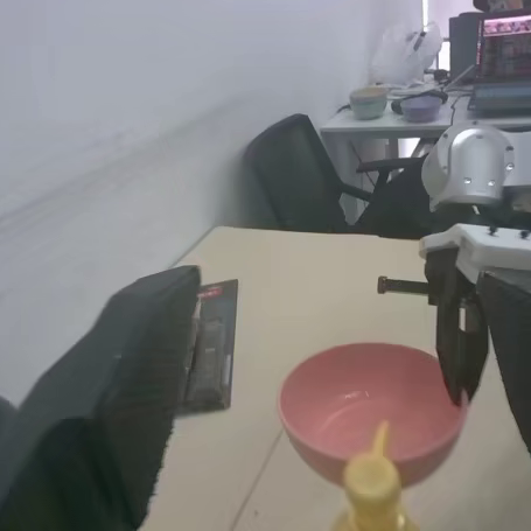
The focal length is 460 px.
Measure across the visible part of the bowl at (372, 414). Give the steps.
Physical size ~ 12.2 cm
Opposite edges: (279, 412), (464, 416)
Size in pixels = sqrt((464 - 279)**2 + (416 - 412)**2) = 185 px
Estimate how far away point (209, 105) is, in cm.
93.2
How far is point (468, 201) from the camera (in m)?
0.33
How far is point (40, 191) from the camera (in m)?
0.64
